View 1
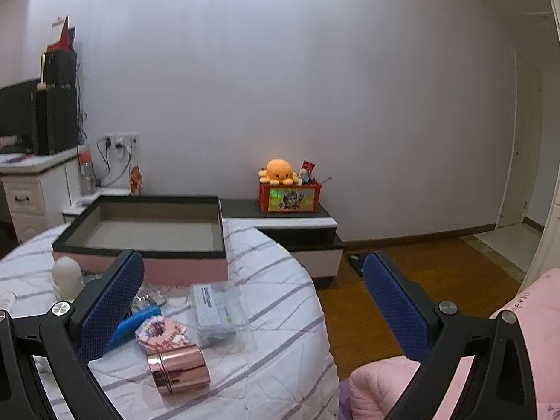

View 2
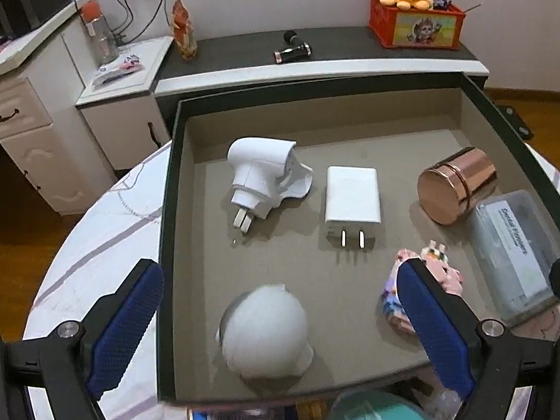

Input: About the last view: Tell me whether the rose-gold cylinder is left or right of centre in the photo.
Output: right
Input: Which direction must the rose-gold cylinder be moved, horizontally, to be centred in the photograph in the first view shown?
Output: right
